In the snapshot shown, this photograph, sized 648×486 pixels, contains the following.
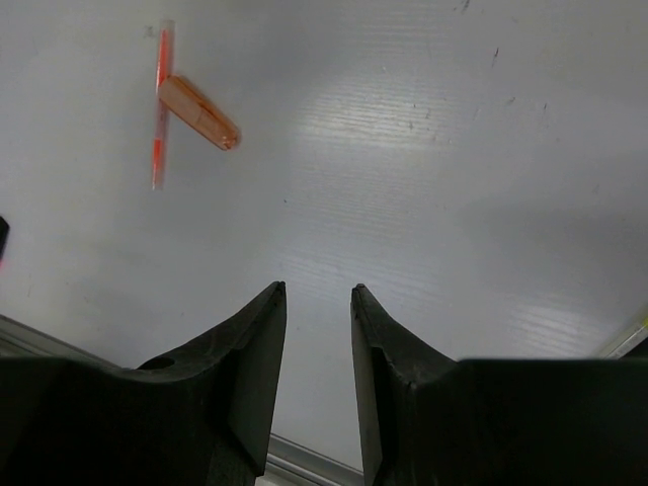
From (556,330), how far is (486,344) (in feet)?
0.160

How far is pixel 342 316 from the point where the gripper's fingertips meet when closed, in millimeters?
200

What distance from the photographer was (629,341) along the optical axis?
251mm

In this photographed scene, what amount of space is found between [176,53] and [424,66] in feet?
0.713

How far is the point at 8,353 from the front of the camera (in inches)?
25.01

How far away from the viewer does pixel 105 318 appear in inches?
19.49

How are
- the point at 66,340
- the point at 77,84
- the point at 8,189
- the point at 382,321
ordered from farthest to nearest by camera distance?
1. the point at 66,340
2. the point at 8,189
3. the point at 77,84
4. the point at 382,321

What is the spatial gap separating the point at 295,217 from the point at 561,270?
202 millimetres

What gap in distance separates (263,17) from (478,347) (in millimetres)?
299

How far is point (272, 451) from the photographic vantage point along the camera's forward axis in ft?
1.413

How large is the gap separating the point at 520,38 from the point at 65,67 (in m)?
0.428

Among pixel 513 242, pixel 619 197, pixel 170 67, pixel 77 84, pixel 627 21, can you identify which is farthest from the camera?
pixel 77 84

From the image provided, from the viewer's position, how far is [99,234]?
0.455 metres

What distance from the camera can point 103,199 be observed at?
435mm

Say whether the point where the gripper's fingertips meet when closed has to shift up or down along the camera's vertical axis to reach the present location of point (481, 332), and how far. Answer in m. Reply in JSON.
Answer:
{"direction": "down", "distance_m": 0.050}

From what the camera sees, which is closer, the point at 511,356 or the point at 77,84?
the point at 511,356

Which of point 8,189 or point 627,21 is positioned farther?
point 8,189

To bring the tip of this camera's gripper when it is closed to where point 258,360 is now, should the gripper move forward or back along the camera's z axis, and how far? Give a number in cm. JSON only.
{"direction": "back", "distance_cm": 5.6}

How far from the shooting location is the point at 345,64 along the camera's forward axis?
28.4cm

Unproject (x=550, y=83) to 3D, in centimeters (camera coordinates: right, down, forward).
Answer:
(13.0, -9.4, 23.5)

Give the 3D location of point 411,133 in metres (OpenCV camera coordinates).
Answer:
(0.055, -0.075, 0.277)

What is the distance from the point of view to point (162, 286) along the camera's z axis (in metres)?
0.432

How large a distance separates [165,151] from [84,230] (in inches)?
6.91

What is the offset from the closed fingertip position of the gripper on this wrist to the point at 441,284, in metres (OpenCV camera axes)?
(0.087, 0.014, 0.149)

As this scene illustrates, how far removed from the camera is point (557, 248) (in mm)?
258

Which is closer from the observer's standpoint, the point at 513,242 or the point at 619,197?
the point at 619,197

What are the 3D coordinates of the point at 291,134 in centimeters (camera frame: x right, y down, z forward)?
(-3.3, -8.4, 31.7)
